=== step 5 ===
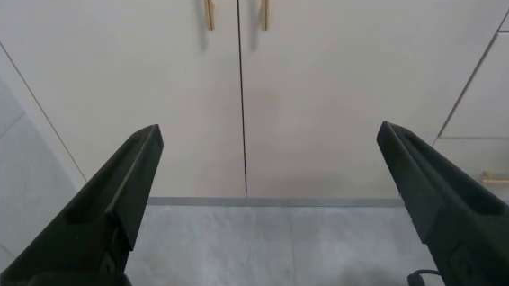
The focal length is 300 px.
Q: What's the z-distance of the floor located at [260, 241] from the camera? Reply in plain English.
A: 797 millimetres or so.
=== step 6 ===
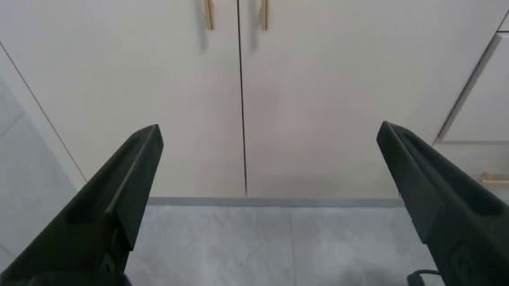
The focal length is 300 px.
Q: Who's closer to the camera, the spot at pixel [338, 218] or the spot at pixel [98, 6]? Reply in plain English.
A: Going with the spot at pixel [98, 6].
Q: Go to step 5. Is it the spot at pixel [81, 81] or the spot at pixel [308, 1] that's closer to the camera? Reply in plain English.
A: The spot at pixel [308, 1], by the look of it.
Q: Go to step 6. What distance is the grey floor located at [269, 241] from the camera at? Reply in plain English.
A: Its depth is about 797 millimetres.
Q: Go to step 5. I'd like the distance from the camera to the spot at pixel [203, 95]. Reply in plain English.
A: It's about 553 millimetres away.
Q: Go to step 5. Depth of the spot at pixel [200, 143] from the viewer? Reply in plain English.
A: Its depth is about 638 millimetres.
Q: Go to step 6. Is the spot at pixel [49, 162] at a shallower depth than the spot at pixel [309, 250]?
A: yes
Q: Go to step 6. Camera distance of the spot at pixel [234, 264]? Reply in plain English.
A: Looks like 749 millimetres.
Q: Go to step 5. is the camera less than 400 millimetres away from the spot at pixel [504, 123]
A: no
